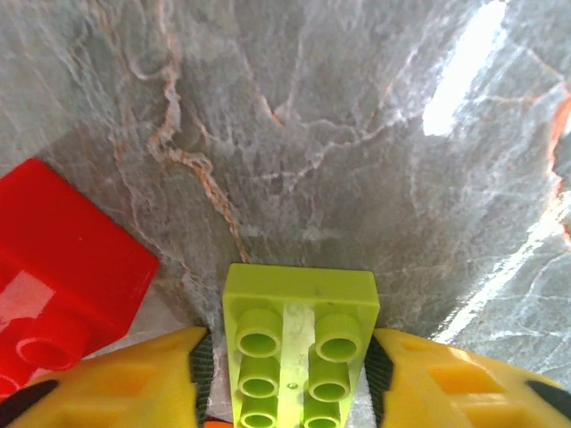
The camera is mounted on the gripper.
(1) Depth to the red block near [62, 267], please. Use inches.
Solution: 2.3 in.
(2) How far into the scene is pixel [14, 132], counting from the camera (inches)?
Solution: 2.4 in.
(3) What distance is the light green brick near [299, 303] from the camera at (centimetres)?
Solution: 7.0 cm.
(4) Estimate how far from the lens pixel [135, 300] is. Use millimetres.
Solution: 67 mm.
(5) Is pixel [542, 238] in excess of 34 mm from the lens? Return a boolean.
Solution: True
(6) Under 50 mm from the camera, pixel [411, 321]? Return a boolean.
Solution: False
